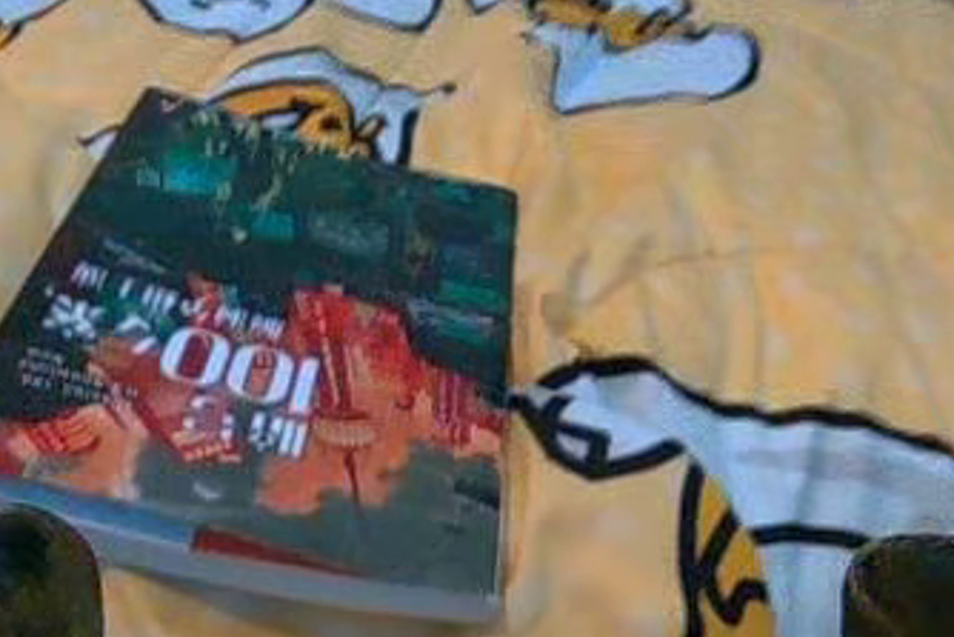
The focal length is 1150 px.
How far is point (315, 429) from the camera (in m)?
0.304
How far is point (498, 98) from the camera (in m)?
0.480
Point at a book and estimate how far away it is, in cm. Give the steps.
Location: (247, 367)
Opposite edges: (22, 294), (503, 431)
Size in pixels = sqrt((503 - 22)**2 + (431 - 294)**2) = 500 px
Actual size ~ 13.7 cm
Distance from the camera = focal length * actual size / size in pixels = 1150 * 13.7 / 500 = 31.5 cm
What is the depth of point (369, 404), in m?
0.315
